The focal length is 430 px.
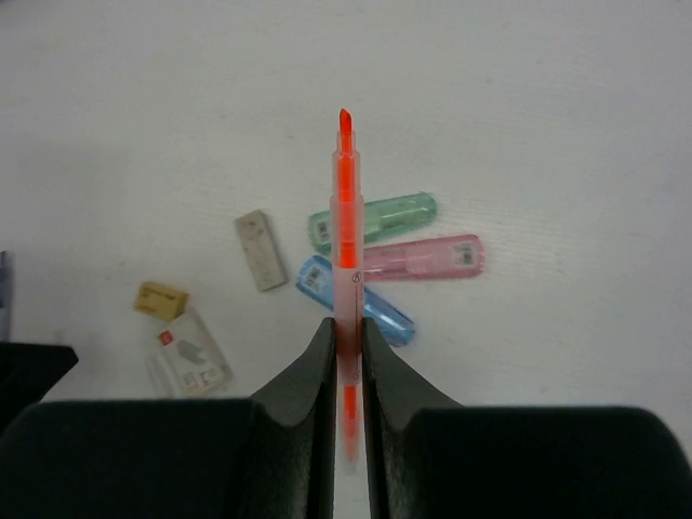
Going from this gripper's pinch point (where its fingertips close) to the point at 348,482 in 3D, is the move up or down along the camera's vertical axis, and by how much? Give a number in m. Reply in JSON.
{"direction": "down", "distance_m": 0.125}

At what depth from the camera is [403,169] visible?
28.9 centimetres

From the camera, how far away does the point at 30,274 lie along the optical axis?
328mm

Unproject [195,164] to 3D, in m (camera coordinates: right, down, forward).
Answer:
(-0.118, -0.075, 0.313)

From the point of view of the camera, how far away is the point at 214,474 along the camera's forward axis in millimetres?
30

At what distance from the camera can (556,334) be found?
0.874ft

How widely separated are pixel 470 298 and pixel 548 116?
0.130m

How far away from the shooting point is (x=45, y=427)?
0.107ft

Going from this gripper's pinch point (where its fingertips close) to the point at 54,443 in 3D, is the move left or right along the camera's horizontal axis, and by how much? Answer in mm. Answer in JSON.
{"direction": "left", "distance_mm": 21}

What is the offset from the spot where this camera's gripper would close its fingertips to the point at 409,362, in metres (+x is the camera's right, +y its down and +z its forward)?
(0.037, 0.046, 0.130)

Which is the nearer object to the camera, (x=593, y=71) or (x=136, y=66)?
(x=593, y=71)

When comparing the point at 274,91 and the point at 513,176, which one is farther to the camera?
the point at 274,91

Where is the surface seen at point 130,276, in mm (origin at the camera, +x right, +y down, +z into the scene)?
(-167, 8, 315)

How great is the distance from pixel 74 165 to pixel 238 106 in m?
0.141

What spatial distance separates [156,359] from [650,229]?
0.344 m

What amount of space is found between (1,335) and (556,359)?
0.403m

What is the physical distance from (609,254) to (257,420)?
284 millimetres

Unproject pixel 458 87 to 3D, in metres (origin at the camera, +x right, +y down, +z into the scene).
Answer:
(0.071, -0.121, 0.287)

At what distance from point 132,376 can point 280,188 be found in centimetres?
17.5

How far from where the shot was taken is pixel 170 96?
1.051 feet

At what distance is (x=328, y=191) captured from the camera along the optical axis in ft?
0.970

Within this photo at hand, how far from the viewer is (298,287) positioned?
28.4 centimetres

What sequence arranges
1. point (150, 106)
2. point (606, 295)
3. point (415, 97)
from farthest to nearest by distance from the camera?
point (150, 106), point (415, 97), point (606, 295)

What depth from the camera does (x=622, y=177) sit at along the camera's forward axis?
0.267 meters

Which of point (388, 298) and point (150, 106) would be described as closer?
point (388, 298)

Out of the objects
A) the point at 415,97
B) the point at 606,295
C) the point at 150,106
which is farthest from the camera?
the point at 150,106

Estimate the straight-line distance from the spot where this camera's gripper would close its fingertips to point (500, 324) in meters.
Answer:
0.156
